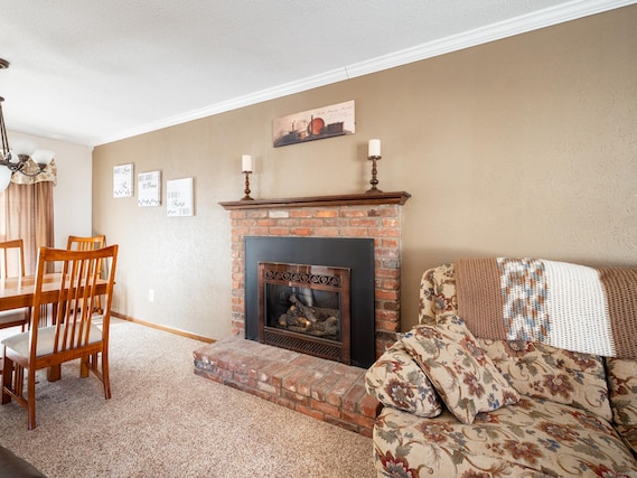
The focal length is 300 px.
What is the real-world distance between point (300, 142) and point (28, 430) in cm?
252

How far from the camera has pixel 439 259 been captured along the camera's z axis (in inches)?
78.6

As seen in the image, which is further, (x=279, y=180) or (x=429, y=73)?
(x=279, y=180)

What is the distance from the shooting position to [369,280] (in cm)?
204

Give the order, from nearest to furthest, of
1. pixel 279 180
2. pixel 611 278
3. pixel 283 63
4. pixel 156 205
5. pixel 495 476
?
pixel 495 476 → pixel 611 278 → pixel 283 63 → pixel 279 180 → pixel 156 205

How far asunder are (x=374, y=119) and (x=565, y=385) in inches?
72.8

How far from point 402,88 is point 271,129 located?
1117mm

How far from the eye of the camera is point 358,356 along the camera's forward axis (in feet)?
6.74

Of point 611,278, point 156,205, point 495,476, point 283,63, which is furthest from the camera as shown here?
point 156,205

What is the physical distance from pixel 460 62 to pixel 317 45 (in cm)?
93

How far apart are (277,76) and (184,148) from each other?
138 centimetres

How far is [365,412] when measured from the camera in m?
1.61

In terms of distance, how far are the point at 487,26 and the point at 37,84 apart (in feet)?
11.0

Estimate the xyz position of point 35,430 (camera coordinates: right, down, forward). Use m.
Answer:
(-1.59, 1.07, 1.60)

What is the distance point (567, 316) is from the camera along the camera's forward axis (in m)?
1.37

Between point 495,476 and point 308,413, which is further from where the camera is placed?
point 308,413

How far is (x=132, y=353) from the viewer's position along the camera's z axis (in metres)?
2.67

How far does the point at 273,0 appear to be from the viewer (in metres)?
1.54

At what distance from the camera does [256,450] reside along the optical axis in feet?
4.93

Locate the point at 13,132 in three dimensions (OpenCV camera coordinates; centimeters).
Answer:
(-347, -121, 324)

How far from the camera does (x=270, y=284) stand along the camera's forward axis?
2.44 m

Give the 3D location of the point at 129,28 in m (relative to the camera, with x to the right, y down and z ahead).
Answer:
(-1.13, -1.25, 1.72)

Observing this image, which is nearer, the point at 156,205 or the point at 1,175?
the point at 1,175
